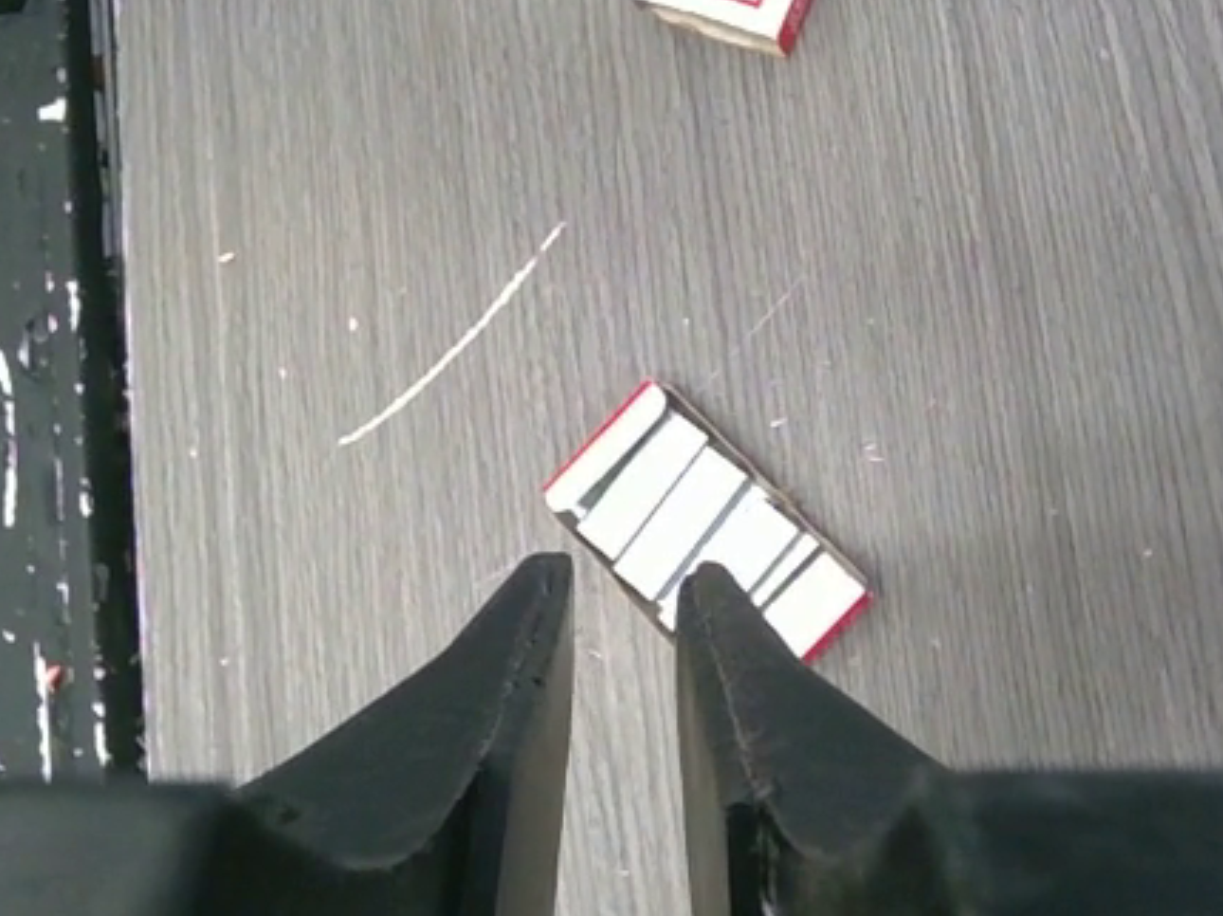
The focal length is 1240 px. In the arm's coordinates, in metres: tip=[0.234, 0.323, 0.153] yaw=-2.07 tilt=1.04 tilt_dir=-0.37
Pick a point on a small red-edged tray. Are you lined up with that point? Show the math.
Small red-edged tray: at (712, 527)
Where the gripper would land if lowered vertically: (758, 602)
Offset right in the picture ≈ -0.009 m
Offset up in the picture ≈ 0.017 m
Picture right, in the arm's axes = (cos(yaw), sin(yaw)) = (cos(-2.07), sin(-2.07)) = (-0.479, -0.878)
Picture up, in the arm's axes = (-sin(yaw), cos(yaw)) = (0.878, -0.479)
Move = offset right × picture right + offset up × picture up = -0.009 × (-0.479, -0.878) + 0.017 × (0.878, -0.479) = (0.019, 0.000) m
Goal = tip + move = (0.234, 0.323) + (0.019, 0.000) = (0.253, 0.323) m
Distance to move = √(0.019² + 0.000²) = 0.019 m
Lined up (within 0.02 m)? 0.019 < 0.02, so yes
